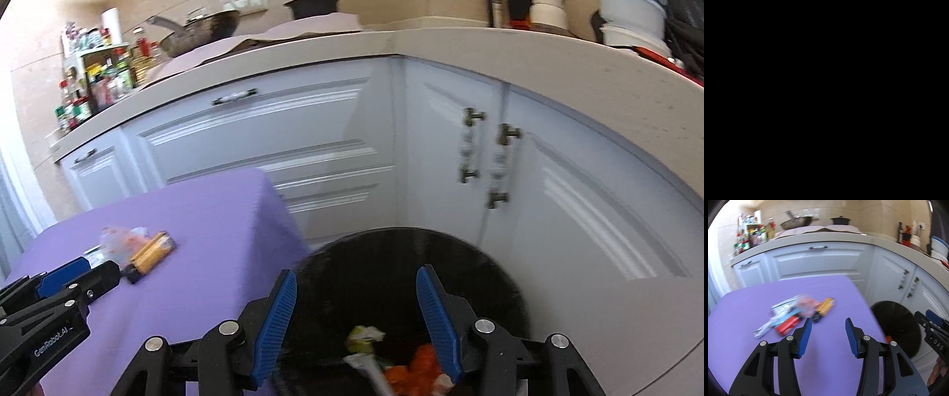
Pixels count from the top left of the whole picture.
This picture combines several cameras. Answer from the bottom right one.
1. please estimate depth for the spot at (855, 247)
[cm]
56.7 cm
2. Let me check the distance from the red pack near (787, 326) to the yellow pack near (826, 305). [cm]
9.6 cm
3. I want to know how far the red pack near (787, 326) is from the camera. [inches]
6.5 in
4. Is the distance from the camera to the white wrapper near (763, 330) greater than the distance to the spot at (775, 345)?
yes
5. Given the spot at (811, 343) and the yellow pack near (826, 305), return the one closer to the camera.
the spot at (811, 343)
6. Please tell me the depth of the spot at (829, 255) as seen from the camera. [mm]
592 mm
